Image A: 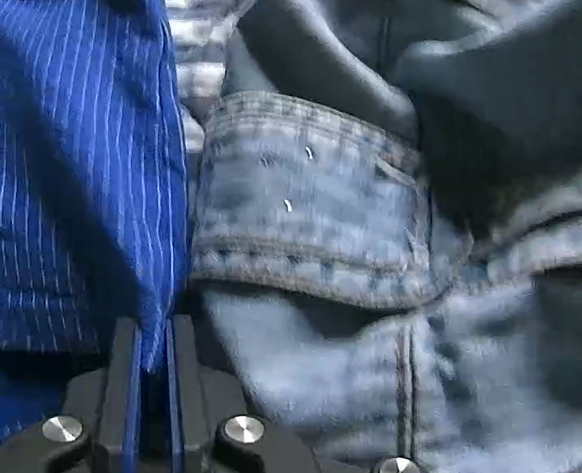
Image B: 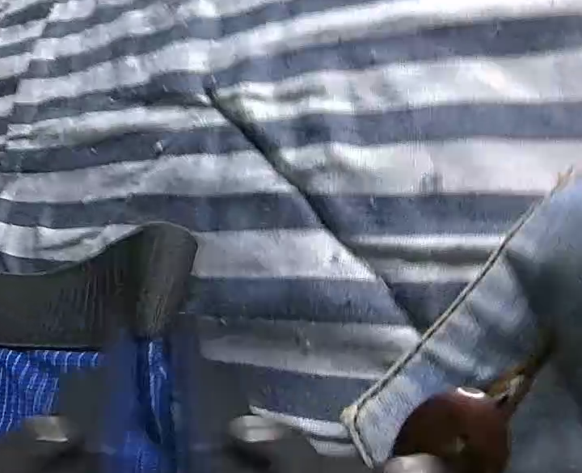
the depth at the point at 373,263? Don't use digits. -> eleven centimetres
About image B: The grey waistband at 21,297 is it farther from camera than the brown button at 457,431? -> yes
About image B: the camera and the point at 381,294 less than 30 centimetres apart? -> yes
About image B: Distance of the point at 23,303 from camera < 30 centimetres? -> yes
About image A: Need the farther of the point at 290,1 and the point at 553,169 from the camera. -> the point at 290,1
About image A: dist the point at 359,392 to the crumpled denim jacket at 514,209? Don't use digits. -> six centimetres
